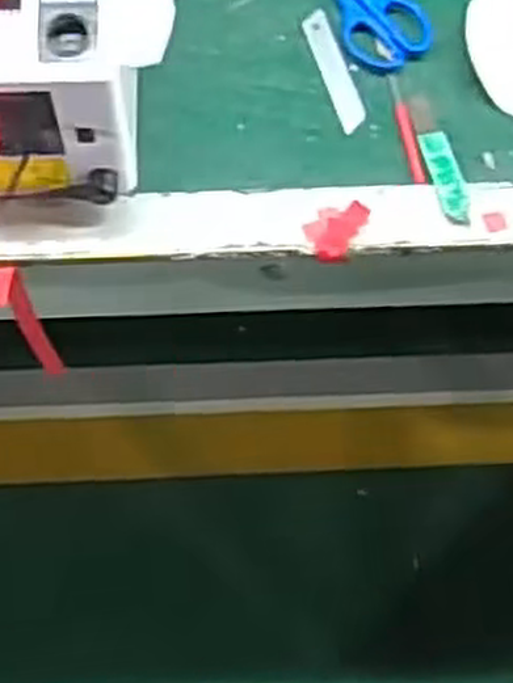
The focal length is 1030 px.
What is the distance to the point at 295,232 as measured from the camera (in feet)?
2.190

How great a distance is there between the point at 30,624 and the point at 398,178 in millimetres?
753

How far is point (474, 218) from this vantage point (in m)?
0.680

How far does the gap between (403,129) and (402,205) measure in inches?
2.48

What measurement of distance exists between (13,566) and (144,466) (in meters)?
0.190

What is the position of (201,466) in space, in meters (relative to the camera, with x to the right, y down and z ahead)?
(-0.067, 0.149, 1.263)

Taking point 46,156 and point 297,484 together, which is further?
point 297,484

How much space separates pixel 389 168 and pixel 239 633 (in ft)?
2.403

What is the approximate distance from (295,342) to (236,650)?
372mm

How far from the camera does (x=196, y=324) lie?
118.3 cm

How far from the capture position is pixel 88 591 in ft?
3.965

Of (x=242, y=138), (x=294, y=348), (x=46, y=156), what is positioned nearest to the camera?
(x=46, y=156)

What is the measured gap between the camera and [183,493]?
1.236 m

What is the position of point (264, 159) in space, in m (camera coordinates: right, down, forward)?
(0.005, -0.125, 0.702)

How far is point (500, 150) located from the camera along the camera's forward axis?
0.698 m

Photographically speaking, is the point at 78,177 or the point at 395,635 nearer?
the point at 78,177

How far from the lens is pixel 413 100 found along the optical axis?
707mm

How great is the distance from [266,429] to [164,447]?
12.6cm

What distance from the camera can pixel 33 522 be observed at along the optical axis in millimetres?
1190

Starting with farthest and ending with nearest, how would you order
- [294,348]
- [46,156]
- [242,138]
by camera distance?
[294,348], [242,138], [46,156]

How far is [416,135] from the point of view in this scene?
69.3 centimetres

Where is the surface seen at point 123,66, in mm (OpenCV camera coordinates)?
(-92, -192, 706)

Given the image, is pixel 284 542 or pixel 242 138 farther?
pixel 284 542
